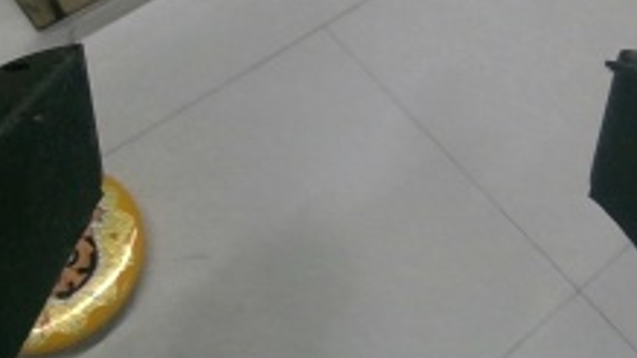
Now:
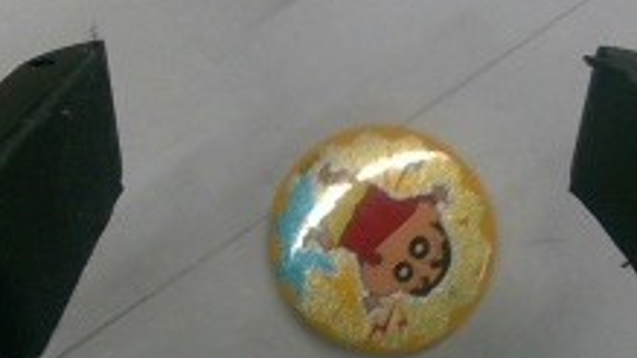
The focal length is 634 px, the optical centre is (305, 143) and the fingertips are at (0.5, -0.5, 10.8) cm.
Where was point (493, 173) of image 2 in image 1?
[154, 201]
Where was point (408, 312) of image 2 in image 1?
[52, 314]
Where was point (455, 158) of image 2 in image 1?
[119, 189]
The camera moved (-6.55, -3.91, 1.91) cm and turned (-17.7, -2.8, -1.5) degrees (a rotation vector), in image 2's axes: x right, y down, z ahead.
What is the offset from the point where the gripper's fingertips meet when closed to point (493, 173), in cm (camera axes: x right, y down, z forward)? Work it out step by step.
Same point in image 1: (154, 201)
Lens distortion: small
Without the rotation = (154, 201) rotated by (17.7, 2.8, 1.5) degrees = (185, 0)
Disparity in x = 185 - 493 = -308 px
Pixels from centre = 185 - 305 = -120 px
Depth = (focal length * move right - pixels from centre * move ahead) / disparity = (634 * (-6.55) - (-120) * 1.91) / (-308) = (-4152.7 - (-229.2)) / (-308) = -3923.5 / (-308) = 12.7 cm
Right of the camera = (x - centre x) * depth / focal length = (493 - 305) * 12.7 / 634 = 3.8 cm
Down from the camera = (y - centre y) * depth / focal length = (173 - 143) * 12.7 / 634 = 0.6 cm
Offset = (right, down, depth) - fingertips = (3.8, 0.6, 12.7) - (0.5, -0.5, 10.8) = (3.3, 1.1, 1.9) cm
Between the fingers? no
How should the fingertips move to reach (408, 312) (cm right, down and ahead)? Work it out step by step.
Same point in image 1: (52, 314)
Lens distortion: small
Without the rotation = (52, 314) rotated by (17.7, 2.8, 1.5) degrees = (93, 107)
Disparity in x = 93 - 408 = -315 px
Pixels from centre = 93 - 305 = -212 px
Depth = (focal length * move right - pixels from centre * move ahead) / disparity = (634 * (-6.55) - (-212) * 1.91) / (-315) = (-4152.7 - (-404.92)) / (-315) = -3747.78 / (-315) = 11.9 cm
Right of the camera = (x - centre x) * depth / focal length = (408 - 305) * 11.9 / 634 = 1.9 cm
Down from the camera = (y - centre y) * depth / focal length = (312 - 143) * 11.9 / 634 = 3.2 cm
Offset = (right, down, depth) - fingertips = (1.9, 3.2, 11.9) - (0.5, -0.5, 10.8) = (1.4, 3.7, 1.1) cm
Between the fingers? no
